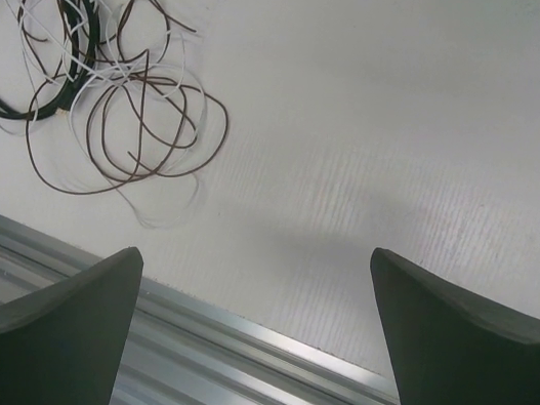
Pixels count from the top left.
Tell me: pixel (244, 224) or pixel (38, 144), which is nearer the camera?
pixel (244, 224)
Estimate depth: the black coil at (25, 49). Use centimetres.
36.4cm
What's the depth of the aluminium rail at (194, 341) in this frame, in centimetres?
32.1cm
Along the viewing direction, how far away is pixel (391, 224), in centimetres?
28.5cm
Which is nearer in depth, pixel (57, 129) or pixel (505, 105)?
pixel (505, 105)
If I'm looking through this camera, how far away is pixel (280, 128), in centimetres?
30.5cm
